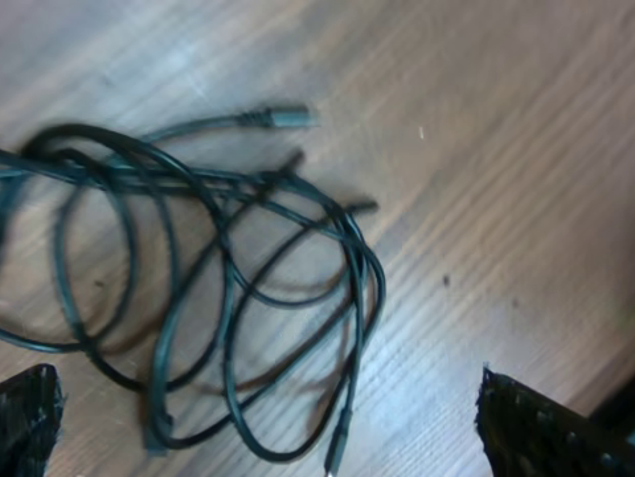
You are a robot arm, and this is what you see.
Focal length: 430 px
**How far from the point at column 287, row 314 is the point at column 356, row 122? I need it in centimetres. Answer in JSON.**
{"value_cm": 10.9}

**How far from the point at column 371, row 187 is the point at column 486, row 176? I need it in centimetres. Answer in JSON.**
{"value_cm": 7.0}

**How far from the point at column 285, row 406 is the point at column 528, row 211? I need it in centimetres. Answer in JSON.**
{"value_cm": 18.3}

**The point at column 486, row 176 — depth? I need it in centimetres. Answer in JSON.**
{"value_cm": 25.6}

